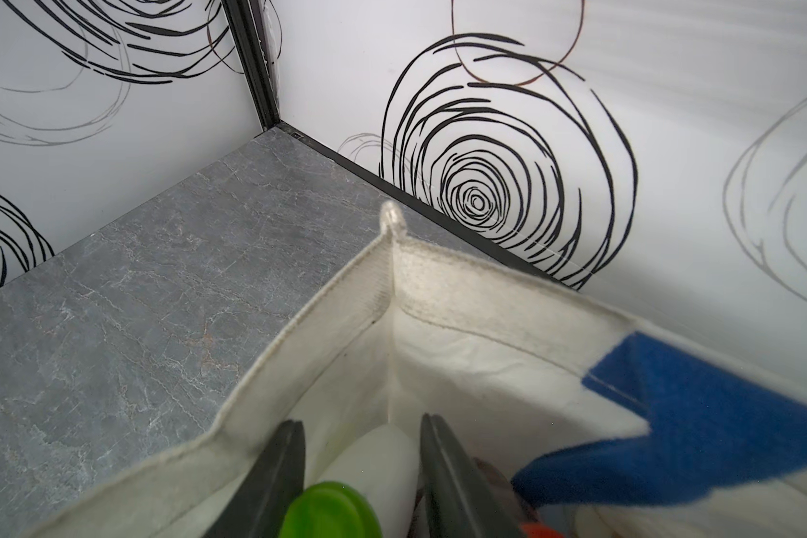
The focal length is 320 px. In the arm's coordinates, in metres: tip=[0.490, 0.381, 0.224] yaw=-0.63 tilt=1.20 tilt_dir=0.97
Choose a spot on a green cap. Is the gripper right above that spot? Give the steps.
Green cap: at (333, 509)
Spot straight below the gripper: (380, 512)
Gap right in the picture ≈ -0.006 m
Gap up in the picture ≈ -0.018 m
Picture right, in the arm's axes = (cos(yaw), sin(yaw)) = (cos(-0.63), sin(-0.63)) = (0.808, -0.589)
Picture up, in the arm's axes = (-sin(yaw), cos(yaw)) = (0.589, 0.808)
Move = gap right * picture right + gap up * picture up = -0.006 * (0.808, -0.589) + (-0.018) * (0.589, 0.808) = (-0.015, -0.011) m
Target = tip + move = (0.490, 0.381) + (-0.015, -0.011) = (0.475, 0.370) m
Length of the move = sqrt((-0.015)^2 + (-0.011)^2) = 0.019 m
Lined up (within 0.02 m)? 0.019 < 0.02, so yes
